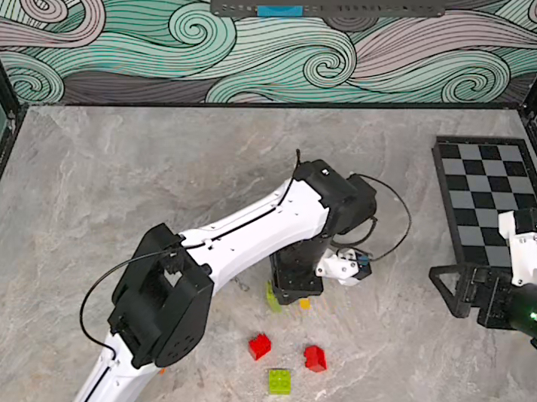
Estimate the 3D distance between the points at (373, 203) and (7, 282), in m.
0.648
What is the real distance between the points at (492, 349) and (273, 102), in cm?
67.7
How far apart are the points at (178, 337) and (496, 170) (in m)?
0.789
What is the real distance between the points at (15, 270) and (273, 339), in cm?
47.2
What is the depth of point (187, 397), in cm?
83.7
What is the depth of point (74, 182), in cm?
110.0
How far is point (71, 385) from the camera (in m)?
0.847
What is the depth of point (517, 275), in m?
0.639
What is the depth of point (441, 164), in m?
1.084
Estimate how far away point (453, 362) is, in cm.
87.0
